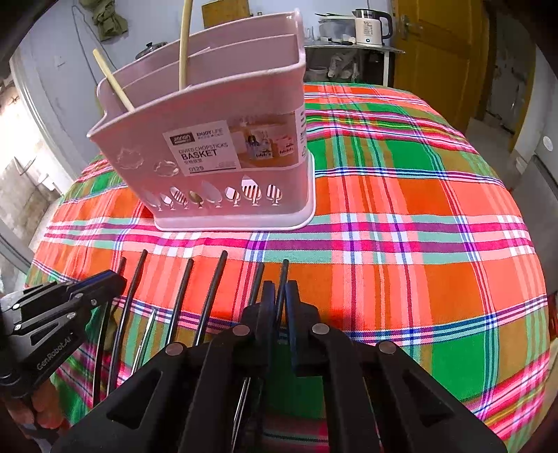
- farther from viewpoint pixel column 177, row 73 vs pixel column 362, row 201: pixel column 362, row 201
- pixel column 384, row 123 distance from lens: 8.1 inches
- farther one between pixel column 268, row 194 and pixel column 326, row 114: pixel column 326, row 114
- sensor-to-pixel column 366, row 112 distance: 8.8 inches
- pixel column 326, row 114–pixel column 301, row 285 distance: 7.8 inches
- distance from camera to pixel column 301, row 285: 5.1 inches
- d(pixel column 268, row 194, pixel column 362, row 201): 3.0 inches
